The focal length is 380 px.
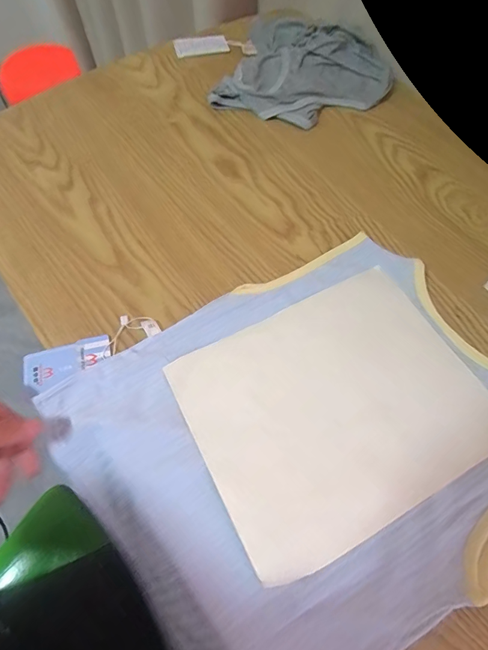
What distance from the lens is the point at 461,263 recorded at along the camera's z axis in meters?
0.420

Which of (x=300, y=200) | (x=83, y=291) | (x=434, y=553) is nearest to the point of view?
(x=434, y=553)

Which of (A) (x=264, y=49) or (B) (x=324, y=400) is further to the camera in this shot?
(A) (x=264, y=49)

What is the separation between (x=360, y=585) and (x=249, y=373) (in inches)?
7.22

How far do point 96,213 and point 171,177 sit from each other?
0.100m

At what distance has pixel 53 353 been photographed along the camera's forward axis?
1.160ft

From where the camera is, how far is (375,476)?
0.317 m

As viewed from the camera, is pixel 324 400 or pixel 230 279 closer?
pixel 324 400

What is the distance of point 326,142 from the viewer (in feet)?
1.646

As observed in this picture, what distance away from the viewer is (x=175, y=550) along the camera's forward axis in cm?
29.1

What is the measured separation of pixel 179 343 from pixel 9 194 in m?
0.284

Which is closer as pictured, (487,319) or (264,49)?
(487,319)

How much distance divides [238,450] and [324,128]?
434mm

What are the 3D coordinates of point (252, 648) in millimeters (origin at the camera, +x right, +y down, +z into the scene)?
(6, 227, 267)

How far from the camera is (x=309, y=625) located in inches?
10.71

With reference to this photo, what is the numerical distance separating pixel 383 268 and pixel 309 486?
233 millimetres

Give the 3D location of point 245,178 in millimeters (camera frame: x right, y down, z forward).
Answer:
(2, -181, 469)

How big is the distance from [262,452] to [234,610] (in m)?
0.112

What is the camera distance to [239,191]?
45.8cm

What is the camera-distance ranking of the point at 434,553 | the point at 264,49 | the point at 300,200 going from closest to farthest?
1. the point at 434,553
2. the point at 300,200
3. the point at 264,49

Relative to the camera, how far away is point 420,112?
0.530 m

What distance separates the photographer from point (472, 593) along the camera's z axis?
27.6 cm

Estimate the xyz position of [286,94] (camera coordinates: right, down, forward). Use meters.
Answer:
(0.057, -0.313, 0.514)
